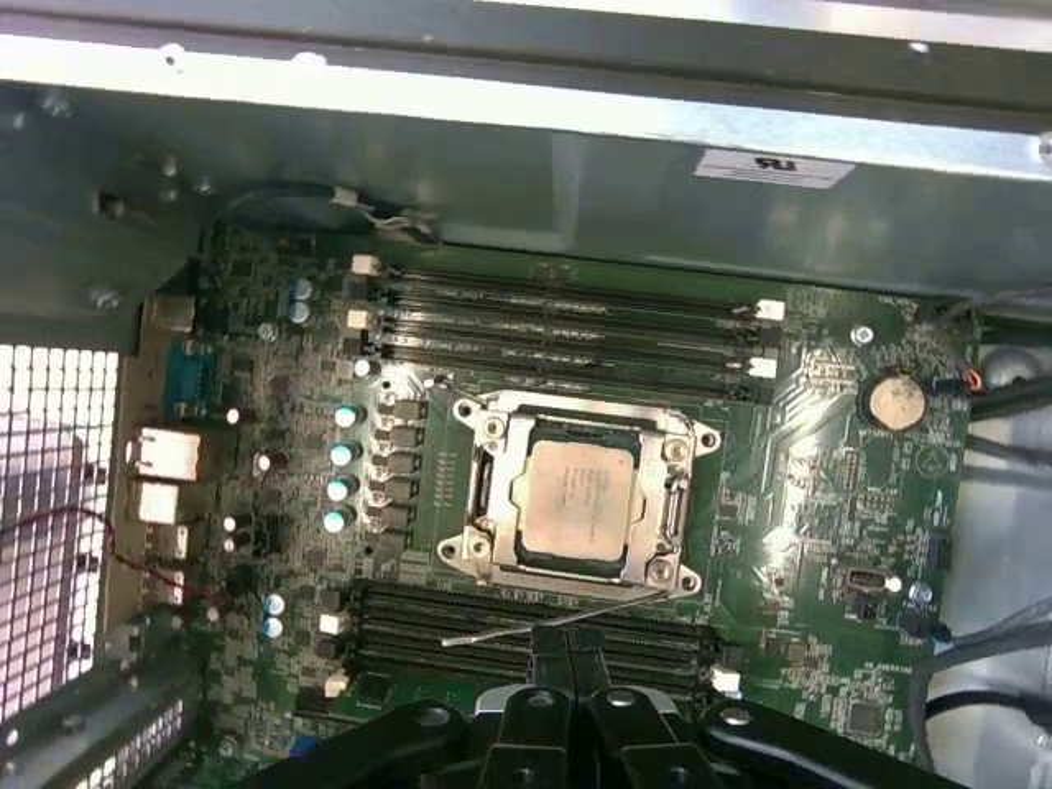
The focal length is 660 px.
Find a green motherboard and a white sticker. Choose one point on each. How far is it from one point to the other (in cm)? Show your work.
Green motherboard: pixel (355, 354), depth ≈ 23.8 cm
White sticker: pixel (735, 165), depth ≈ 13.9 cm
Difference in the image plane ≈ 11.1 cm
Depth difference = 23.8 - 13.9 = 9.9 cm
Distance = √(difference in the image plane² + depth difference²) = √(11.1² + 9.9²) = 14.9 cm
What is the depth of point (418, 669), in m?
0.256
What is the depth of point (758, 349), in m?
0.239
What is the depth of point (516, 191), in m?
0.183
